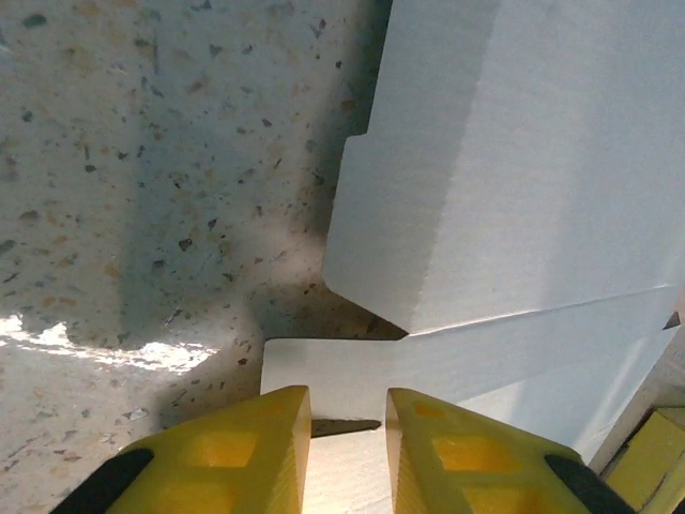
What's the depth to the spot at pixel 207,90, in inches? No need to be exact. 3 inches
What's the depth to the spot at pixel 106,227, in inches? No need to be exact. 3 inches
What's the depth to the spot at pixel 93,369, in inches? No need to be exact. 4 inches
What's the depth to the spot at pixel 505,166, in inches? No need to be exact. 4 inches
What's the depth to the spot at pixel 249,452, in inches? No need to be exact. 3 inches
